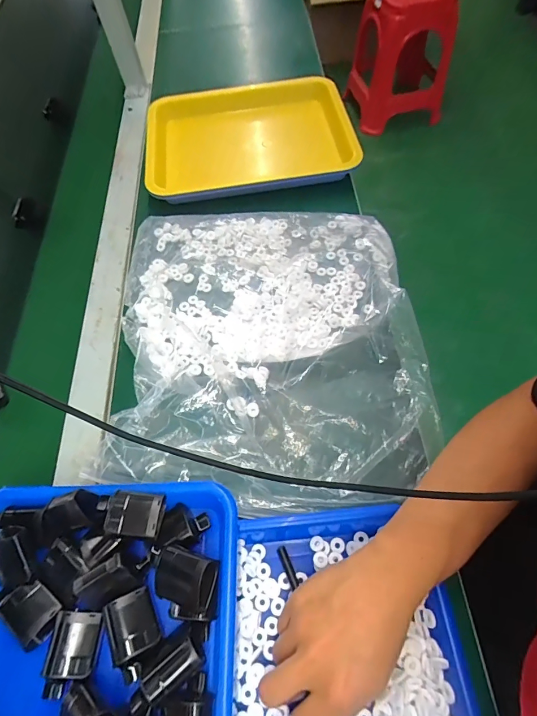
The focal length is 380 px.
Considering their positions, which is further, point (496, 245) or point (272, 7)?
point (496, 245)

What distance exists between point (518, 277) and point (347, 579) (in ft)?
4.963

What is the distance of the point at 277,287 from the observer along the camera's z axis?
505mm

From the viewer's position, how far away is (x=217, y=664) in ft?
0.930

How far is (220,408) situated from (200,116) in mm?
605

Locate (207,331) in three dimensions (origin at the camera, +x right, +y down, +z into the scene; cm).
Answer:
(-7.7, -3.4, 47.7)

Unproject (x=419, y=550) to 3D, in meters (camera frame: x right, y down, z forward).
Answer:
(0.119, 0.151, 0.297)

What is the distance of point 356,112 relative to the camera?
6.955 ft

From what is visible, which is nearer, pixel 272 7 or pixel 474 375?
pixel 272 7

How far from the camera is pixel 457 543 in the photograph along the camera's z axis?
30.8 cm

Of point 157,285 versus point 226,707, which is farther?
point 157,285

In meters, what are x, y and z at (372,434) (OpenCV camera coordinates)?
(0.113, 0.082, 0.408)

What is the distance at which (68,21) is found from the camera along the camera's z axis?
1.400 meters

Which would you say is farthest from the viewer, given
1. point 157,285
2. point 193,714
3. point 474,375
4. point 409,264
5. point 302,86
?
point 409,264

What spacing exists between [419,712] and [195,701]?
172 millimetres

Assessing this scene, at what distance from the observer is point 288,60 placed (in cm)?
95.3

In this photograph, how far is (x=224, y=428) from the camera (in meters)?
0.411

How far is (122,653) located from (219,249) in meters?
0.466

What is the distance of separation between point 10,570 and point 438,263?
68.56 inches

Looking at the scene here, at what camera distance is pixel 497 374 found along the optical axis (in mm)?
1370

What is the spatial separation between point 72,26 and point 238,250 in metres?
1.539

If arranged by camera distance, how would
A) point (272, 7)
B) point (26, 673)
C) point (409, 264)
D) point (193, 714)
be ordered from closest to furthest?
point (193, 714), point (26, 673), point (272, 7), point (409, 264)

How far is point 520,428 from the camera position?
34.3cm
